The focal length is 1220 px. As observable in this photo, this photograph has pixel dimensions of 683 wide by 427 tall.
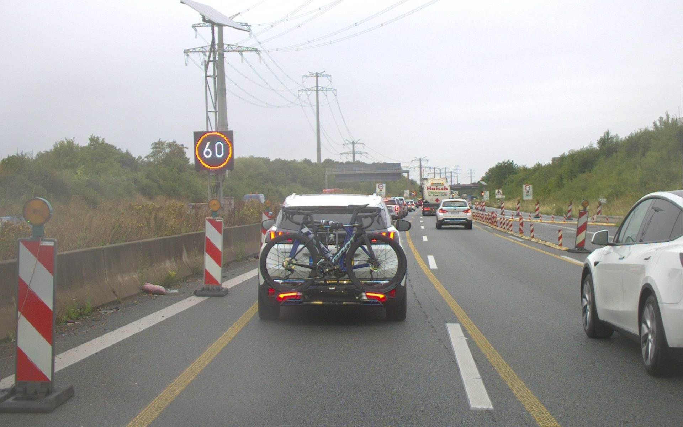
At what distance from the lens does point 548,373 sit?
34.6 ft

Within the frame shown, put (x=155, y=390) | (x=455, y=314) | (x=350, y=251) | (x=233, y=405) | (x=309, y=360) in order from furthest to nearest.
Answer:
(x=455, y=314)
(x=350, y=251)
(x=309, y=360)
(x=155, y=390)
(x=233, y=405)

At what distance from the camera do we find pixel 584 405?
8.89 m

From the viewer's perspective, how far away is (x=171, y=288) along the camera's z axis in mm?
18822

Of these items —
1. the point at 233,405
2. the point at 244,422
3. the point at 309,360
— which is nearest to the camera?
the point at 244,422

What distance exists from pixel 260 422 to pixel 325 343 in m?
4.93

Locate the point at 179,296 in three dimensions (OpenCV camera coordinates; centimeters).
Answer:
(-243, 132, 1857)

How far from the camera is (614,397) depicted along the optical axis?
30.8 ft

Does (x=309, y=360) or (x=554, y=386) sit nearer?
(x=554, y=386)

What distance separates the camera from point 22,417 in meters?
8.37

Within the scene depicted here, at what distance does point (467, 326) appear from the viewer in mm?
14483

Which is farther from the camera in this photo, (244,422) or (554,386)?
(554,386)

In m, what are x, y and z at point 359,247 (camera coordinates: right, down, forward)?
(0.22, 0.42, 13.56)

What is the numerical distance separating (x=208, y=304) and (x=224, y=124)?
18.0 metres

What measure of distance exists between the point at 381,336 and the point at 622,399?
175 inches

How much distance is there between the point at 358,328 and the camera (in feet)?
44.1

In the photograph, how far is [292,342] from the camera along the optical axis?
505 inches

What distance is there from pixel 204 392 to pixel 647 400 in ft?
11.2

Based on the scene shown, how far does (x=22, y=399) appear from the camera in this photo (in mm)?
8645

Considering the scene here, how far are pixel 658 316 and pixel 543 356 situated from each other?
4.90 ft

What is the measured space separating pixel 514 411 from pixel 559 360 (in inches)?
117

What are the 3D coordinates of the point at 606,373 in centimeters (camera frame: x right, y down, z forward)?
(233, 142, 1061)
